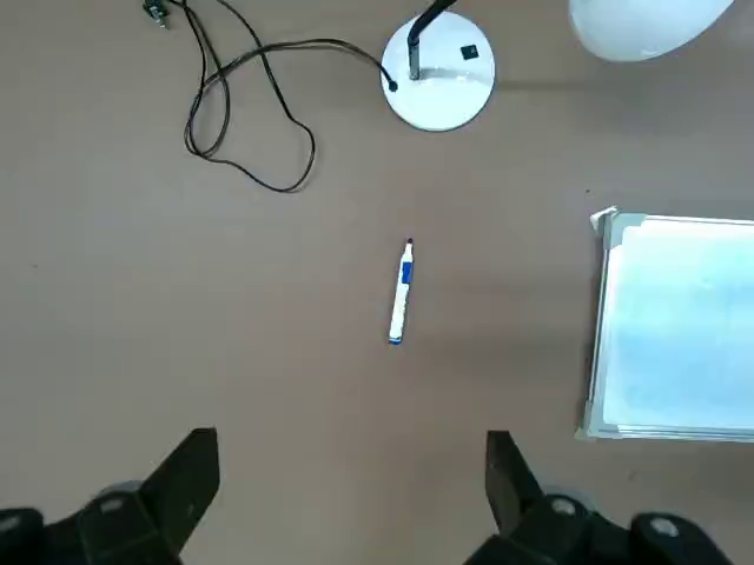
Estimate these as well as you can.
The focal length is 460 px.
**How deep is the marker relative to the fingertips, in the gripper's pointing direction (inches)?**
17.2 inches.

**Left of the end effector or right of it, where's the marker?**
Right.

